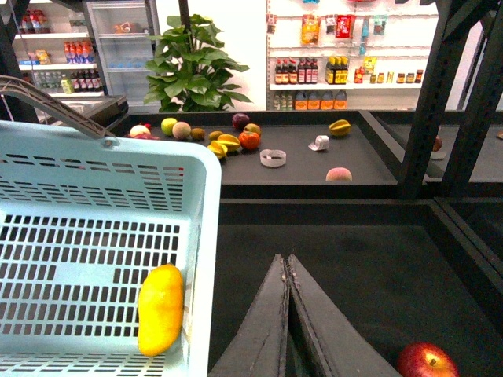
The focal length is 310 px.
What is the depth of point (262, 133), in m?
1.41
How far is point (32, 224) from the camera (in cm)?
47.5
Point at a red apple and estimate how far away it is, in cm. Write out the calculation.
Position in the image: (426, 363)
Endpoints: (398, 359), (451, 359)
Size in pixels = 451 − 398 = 53 px
Actual size ≈ 7.5 cm
Distance = focal length × actual size / size in pixels = 310 × 7.5 / 53 = 43.9 cm
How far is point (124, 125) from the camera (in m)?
1.46
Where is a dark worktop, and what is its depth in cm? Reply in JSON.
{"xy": [354, 243], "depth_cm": 76.6}
